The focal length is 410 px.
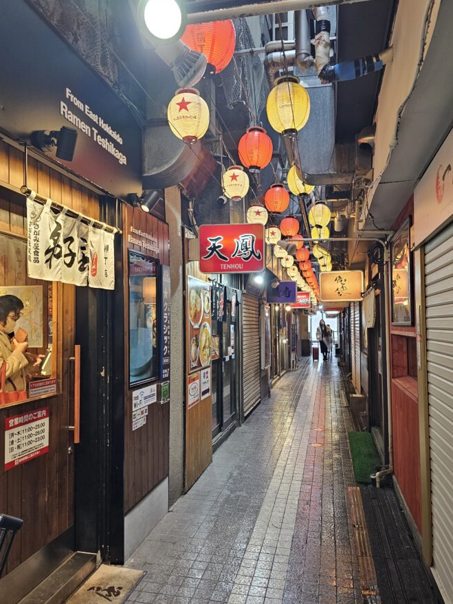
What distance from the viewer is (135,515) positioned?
509cm

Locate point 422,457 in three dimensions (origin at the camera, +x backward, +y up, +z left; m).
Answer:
(-4.70, -1.80, -2.26)

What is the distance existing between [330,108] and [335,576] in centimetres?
785

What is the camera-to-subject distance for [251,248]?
685 cm

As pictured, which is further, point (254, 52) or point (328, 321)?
point (328, 321)

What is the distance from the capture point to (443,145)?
3707 millimetres

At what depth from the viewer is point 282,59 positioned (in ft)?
20.2

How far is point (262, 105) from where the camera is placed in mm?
11172

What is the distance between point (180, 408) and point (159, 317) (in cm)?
177

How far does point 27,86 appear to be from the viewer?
3.43 meters

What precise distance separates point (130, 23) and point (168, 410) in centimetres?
546

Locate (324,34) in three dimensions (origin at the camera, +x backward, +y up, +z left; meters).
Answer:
(-4.87, 3.14, -1.15)

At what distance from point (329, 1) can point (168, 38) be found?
3.32 feet

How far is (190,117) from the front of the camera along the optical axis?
4.77 m

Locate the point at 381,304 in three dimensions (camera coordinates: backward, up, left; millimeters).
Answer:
(-8785, -48, -3332)

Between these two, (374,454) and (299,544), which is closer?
(299,544)

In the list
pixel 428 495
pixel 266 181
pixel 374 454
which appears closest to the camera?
pixel 428 495

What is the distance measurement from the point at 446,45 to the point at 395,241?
4781mm

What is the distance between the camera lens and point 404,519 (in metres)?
5.77

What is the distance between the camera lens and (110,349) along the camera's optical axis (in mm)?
4933

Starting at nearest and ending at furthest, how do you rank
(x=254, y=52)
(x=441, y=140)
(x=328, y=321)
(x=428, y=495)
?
(x=441, y=140)
(x=428, y=495)
(x=254, y=52)
(x=328, y=321)

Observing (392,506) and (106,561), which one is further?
(392,506)

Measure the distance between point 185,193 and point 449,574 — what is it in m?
6.56
